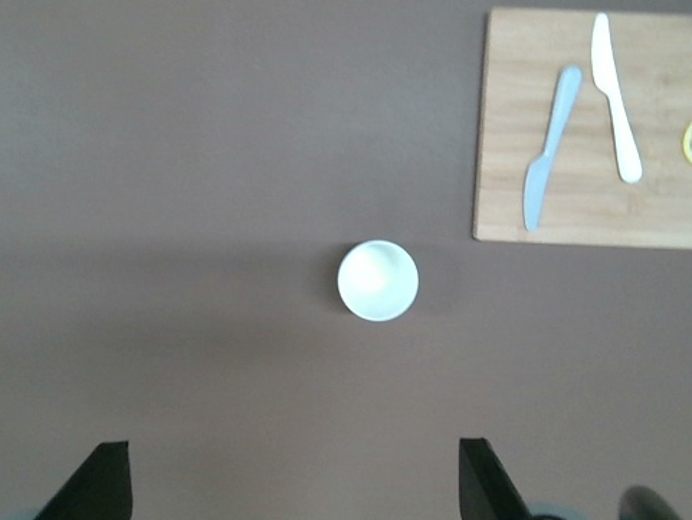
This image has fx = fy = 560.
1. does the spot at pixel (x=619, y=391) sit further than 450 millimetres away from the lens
Yes
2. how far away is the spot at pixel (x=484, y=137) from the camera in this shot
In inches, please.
23.0 inches
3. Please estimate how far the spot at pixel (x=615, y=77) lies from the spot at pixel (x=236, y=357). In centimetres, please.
50.4 centimetres
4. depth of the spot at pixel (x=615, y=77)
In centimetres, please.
57.7 centimetres
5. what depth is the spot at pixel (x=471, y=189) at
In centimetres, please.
60.4 centimetres
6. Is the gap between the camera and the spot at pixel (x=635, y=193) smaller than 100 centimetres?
Yes
